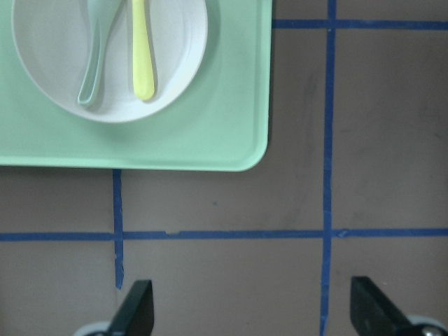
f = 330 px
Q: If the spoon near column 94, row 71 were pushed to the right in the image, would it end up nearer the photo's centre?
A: yes
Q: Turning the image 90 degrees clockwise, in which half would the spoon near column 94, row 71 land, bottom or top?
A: top
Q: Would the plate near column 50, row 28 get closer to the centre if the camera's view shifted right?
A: no
